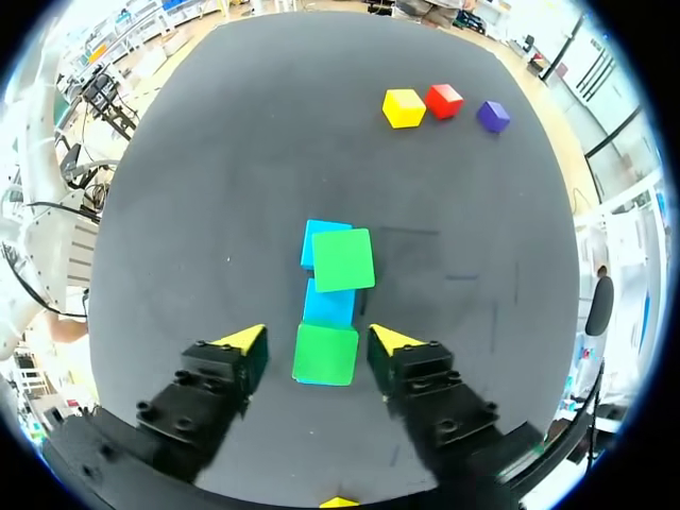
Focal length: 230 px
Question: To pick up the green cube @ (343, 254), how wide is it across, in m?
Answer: 0.030 meters.

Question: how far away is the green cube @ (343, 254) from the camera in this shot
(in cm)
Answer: 11.1 centimeters.

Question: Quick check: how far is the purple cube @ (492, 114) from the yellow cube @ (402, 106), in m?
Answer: 0.135 meters.

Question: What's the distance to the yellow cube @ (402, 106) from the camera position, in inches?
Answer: 6.6 inches.

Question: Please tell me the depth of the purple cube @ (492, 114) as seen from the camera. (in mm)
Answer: 177 millimeters.

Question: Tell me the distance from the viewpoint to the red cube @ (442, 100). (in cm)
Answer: 17.8 centimeters.

